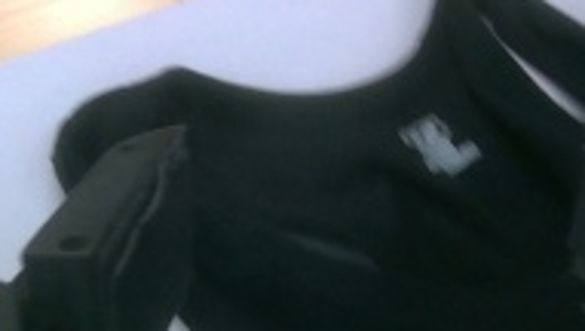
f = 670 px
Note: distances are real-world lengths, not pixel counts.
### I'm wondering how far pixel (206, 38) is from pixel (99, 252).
8.9in.

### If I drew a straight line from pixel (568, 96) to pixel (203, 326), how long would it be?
7.1in.

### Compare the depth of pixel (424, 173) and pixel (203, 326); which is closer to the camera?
Pixel (203, 326).

